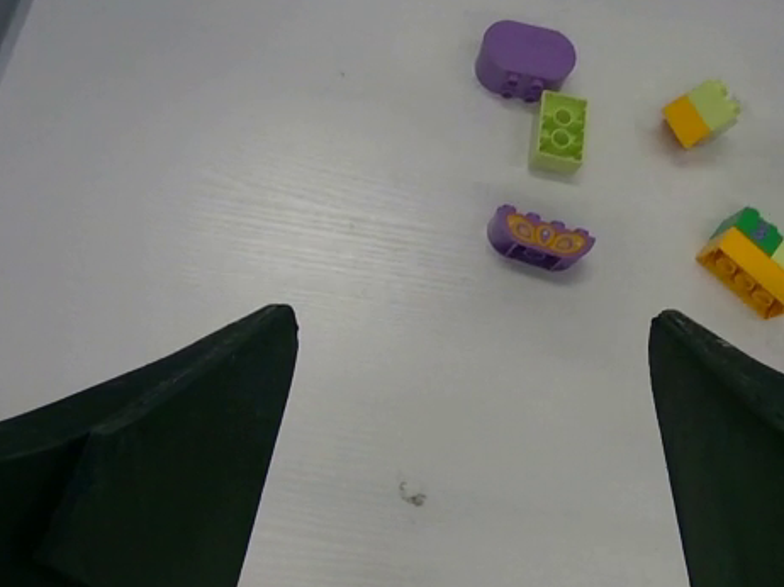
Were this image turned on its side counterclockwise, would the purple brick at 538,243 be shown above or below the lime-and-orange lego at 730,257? Below
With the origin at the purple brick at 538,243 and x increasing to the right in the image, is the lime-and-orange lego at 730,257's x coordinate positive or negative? Positive
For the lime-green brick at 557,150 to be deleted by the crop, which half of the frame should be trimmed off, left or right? Right
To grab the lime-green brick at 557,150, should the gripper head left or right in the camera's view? Right
